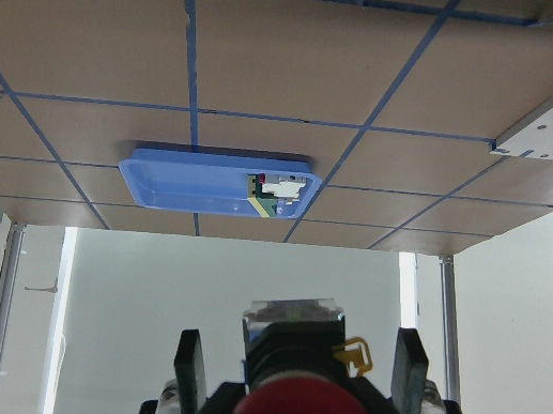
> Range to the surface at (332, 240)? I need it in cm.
Somewhere near 133.2 centimetres.
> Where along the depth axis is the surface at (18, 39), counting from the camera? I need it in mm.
Roughly 527 millimetres.
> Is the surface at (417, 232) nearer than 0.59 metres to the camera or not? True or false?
False.
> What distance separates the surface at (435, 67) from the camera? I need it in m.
Roughly 0.557 metres from the viewpoint.
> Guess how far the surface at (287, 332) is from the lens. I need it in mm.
Roughly 171 millimetres from the viewpoint.
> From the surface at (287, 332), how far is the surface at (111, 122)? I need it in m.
Approximately 0.613 metres.
